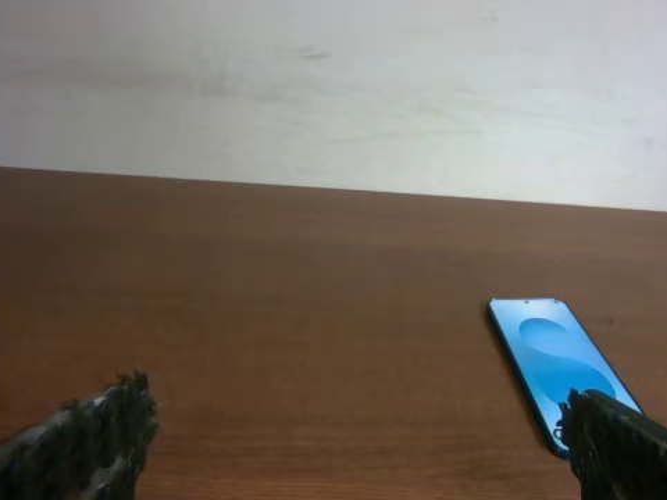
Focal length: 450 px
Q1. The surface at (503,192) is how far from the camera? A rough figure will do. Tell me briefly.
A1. Close to 617mm.

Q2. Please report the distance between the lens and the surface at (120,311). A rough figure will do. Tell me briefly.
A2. I'd estimate 389mm.

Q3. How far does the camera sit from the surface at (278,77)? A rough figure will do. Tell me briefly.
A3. Its depth is about 560mm.

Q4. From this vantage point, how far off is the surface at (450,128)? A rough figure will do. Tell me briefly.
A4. 577mm.

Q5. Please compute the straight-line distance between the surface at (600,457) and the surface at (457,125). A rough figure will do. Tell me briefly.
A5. 542mm or so.

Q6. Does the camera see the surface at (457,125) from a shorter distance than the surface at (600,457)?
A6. No.

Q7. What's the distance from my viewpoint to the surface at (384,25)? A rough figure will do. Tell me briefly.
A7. About 522mm.

